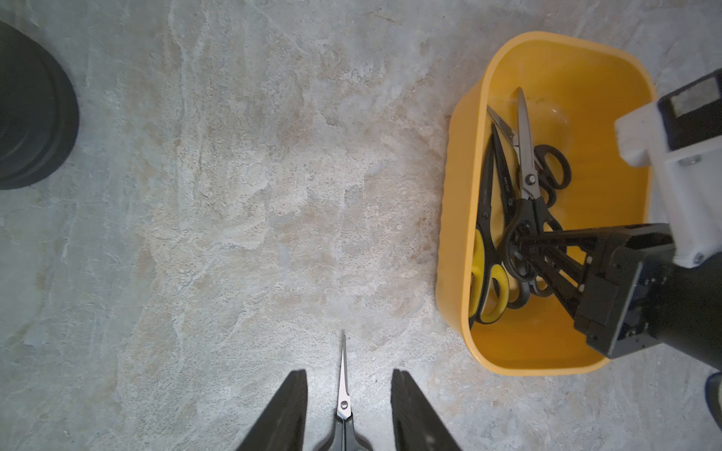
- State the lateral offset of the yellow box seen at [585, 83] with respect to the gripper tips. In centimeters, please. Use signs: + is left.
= -20.1
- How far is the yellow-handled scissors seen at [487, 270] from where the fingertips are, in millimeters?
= 191
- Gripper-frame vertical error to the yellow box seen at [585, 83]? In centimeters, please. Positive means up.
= 9.8
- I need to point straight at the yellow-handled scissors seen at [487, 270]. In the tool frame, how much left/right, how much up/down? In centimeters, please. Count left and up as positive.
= -12.6, -4.7
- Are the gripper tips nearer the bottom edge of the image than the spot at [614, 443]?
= no
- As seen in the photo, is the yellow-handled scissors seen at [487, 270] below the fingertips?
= no
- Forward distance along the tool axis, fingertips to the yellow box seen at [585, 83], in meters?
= 0.187
